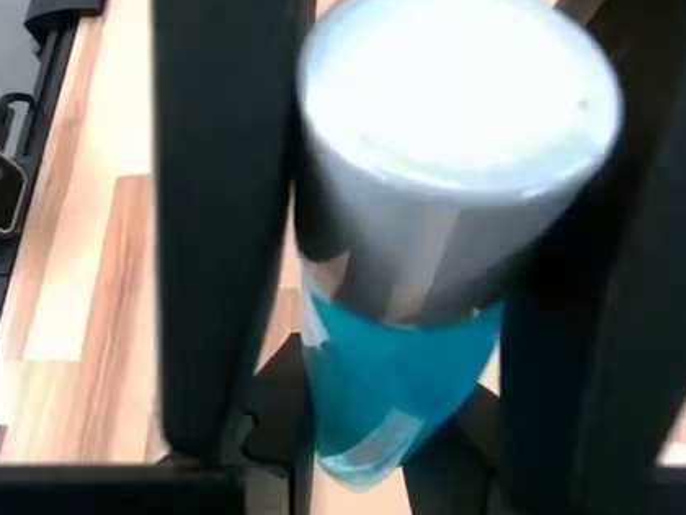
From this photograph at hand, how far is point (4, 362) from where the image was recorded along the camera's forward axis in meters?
0.267

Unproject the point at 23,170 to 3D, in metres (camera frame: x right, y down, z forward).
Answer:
(-0.189, -0.051, 0.299)

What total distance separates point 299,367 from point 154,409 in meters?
0.191

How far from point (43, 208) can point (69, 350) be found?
95mm

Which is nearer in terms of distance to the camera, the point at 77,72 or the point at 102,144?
the point at 102,144

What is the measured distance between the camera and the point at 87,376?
0.850ft

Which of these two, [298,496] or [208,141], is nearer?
[208,141]

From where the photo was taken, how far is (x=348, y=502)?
0.732 feet

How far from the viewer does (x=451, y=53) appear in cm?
4.4

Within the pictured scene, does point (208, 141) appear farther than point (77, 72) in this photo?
No

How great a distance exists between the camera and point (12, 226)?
0.943 ft

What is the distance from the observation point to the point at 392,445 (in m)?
0.081

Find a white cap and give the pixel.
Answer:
[451,216]

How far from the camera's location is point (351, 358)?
66 millimetres

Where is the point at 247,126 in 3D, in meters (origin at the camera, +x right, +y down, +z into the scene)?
(-0.007, -0.010, 0.039)

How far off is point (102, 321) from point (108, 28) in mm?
217

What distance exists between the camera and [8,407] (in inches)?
10.10

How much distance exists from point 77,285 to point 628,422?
0.964 ft
